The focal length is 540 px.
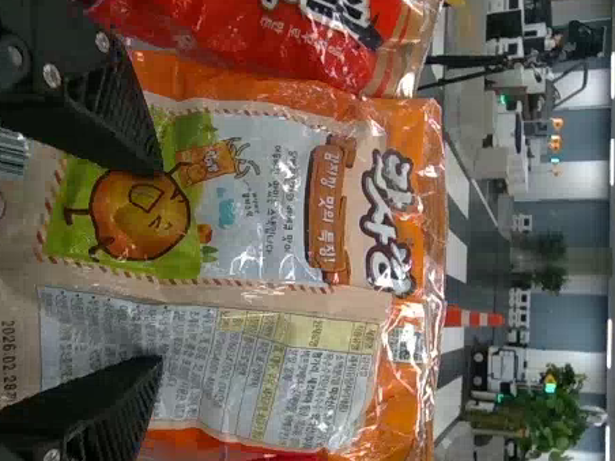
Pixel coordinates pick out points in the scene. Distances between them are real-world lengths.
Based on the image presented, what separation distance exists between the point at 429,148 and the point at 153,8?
12.6 centimetres

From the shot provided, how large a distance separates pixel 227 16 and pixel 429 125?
0.096 meters

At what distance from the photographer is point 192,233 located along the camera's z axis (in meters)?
0.171

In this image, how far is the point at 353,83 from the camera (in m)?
0.236

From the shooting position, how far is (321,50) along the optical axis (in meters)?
0.231

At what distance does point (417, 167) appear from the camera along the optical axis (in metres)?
0.203

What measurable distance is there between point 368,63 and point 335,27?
2.0cm

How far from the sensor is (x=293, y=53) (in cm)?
23.3

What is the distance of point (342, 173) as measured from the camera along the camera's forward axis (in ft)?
0.616

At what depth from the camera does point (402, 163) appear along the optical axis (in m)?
0.200

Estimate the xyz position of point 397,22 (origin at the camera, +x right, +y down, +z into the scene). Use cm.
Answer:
(4.0, -9.1, 23.8)

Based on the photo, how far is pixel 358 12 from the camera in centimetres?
23.4

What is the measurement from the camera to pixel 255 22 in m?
0.233

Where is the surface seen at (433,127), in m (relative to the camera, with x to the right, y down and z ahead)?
(0.050, -0.041, 0.214)

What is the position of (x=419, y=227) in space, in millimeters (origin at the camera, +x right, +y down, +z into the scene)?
(41, -1, 195)
